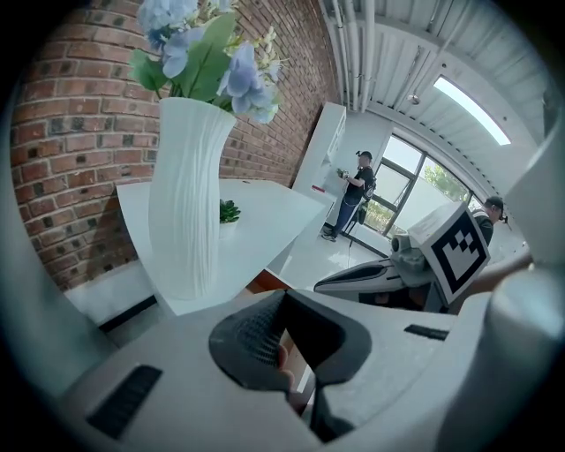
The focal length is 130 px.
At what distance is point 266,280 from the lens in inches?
19.65

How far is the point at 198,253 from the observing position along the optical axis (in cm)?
13.6

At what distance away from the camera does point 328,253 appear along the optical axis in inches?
80.98

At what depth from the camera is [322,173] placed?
82.39 inches

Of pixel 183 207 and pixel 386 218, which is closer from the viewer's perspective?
pixel 183 207

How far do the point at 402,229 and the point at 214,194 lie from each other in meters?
3.802

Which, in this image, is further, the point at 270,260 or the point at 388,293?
the point at 270,260

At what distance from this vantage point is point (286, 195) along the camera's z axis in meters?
0.993

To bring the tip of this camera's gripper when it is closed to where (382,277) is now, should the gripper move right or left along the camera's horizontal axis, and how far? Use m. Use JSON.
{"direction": "right", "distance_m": 0.100}

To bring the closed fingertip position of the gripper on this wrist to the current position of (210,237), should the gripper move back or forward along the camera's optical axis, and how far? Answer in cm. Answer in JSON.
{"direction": "forward", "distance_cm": 3.6}

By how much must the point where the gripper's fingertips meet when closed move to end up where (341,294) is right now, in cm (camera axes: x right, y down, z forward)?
(5.6, 2.4, 2.3)

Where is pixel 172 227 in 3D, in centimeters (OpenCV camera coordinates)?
(-10.7, 0.2, 10.7)

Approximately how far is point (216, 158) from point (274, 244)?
0.947 ft

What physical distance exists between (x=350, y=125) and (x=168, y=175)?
3430 mm

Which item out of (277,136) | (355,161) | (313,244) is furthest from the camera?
(355,161)

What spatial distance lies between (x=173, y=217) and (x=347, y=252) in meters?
2.613

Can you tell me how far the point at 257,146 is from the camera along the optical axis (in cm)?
91.4

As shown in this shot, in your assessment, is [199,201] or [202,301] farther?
[202,301]

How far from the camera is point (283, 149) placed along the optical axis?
4.106 ft

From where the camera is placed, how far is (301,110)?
1.126 meters

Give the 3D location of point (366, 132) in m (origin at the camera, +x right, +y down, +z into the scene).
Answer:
(1.774, -1.990, 2.242)

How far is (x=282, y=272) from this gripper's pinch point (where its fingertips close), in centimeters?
132.3

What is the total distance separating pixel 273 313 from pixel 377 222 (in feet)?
11.452

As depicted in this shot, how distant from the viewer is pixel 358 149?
240.7 centimetres

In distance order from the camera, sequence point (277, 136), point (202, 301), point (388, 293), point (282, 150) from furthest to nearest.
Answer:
point (282, 150), point (277, 136), point (202, 301), point (388, 293)

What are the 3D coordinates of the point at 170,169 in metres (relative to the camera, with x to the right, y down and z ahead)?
(-0.096, -0.048, 0.089)

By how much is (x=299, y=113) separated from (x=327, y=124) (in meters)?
0.495
